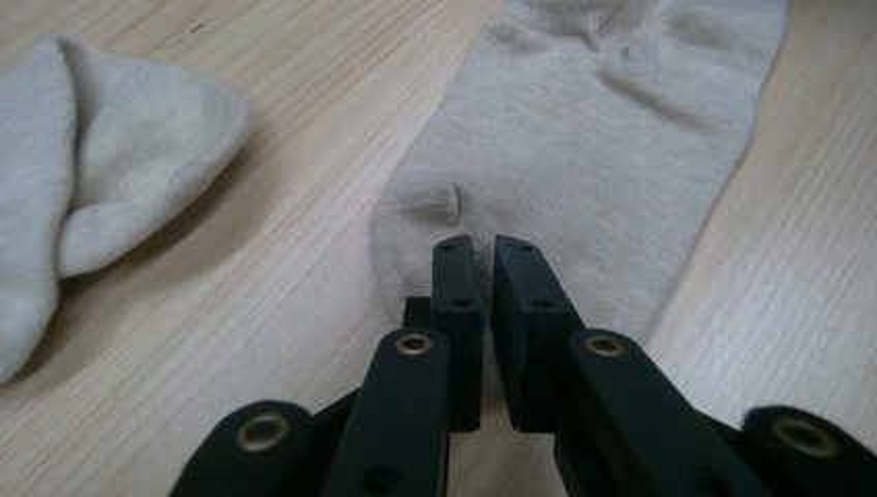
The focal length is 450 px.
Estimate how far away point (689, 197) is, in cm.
12.2
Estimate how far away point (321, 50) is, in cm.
15.1
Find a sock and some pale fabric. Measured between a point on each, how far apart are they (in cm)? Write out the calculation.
Sock: pixel (573, 154), depth ≈ 12.9 cm
Pale fabric: pixel (123, 129), depth ≈ 13.0 cm
Difference across the image ≈ 13.1 cm
Depth difference = 13.0 − 12.9 = 0.1 cm
Distance = √(difference across the image² + depth difference²) = √(13.1² + 0.1²) = 13.1 cm
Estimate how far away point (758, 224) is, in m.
0.12
